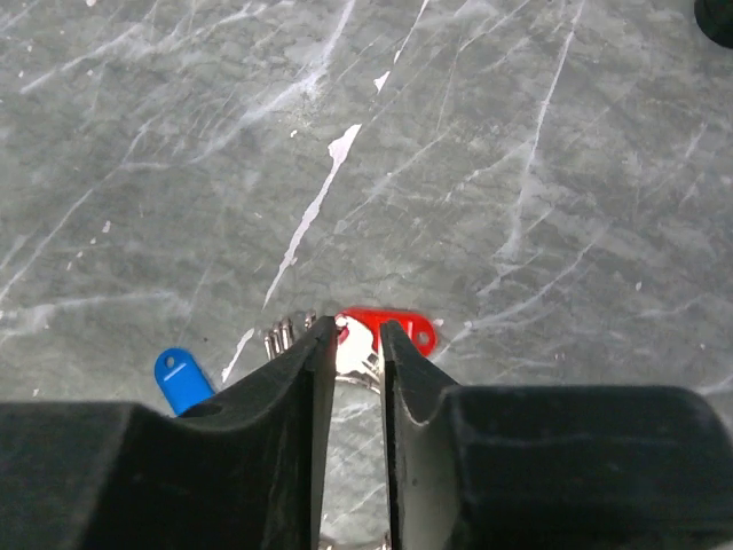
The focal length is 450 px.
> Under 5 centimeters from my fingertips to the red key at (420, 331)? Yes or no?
no
